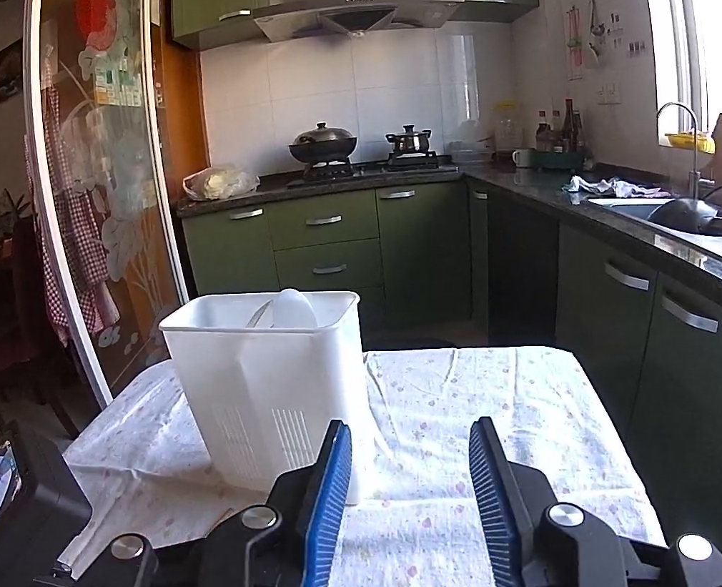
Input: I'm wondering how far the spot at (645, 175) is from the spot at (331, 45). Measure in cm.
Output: 168.7
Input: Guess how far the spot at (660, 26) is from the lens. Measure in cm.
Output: 105.9
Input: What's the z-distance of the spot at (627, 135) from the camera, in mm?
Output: 1396
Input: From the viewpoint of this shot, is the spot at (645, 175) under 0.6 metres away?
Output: no
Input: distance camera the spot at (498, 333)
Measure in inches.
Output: 65.7
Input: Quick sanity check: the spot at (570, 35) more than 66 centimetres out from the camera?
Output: yes
